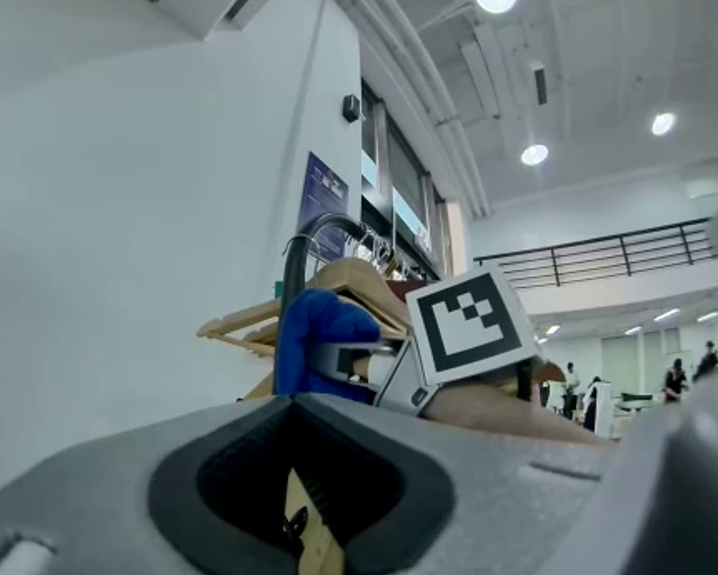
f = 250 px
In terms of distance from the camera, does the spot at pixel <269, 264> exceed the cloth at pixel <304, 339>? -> Yes
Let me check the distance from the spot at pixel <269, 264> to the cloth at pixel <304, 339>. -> 617 mm
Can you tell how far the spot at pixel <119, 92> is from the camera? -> 352 mm
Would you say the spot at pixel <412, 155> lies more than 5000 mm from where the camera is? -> No
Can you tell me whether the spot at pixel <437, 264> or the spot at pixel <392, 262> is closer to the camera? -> The spot at pixel <392, 262>
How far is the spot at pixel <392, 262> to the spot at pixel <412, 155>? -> 4239 mm
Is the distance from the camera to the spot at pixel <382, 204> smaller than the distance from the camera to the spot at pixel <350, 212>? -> No
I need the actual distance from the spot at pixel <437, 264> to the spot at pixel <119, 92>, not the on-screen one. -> 3813 mm
